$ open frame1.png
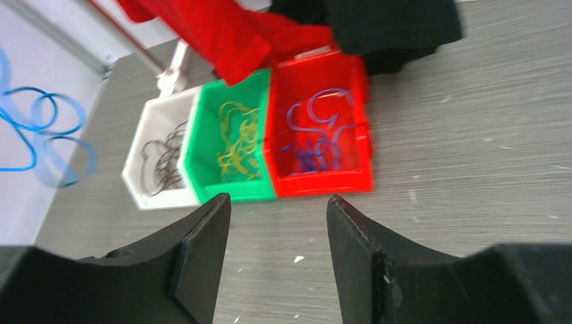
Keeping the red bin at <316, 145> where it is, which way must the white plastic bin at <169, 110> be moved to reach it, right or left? right
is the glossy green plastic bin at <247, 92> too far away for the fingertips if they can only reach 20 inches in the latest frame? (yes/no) no
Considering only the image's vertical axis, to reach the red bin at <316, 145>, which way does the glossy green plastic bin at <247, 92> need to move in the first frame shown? down
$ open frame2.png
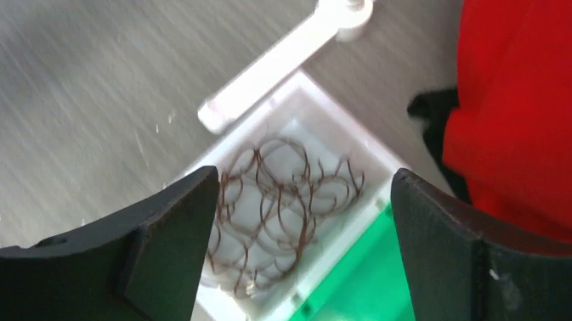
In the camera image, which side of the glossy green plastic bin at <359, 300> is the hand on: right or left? left
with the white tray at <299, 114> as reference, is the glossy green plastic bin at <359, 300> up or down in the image down
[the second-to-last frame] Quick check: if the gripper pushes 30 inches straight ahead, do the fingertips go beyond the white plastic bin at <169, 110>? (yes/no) yes
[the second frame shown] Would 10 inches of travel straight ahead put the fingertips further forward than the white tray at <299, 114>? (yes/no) yes
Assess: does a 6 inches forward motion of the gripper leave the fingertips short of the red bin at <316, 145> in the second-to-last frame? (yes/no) yes
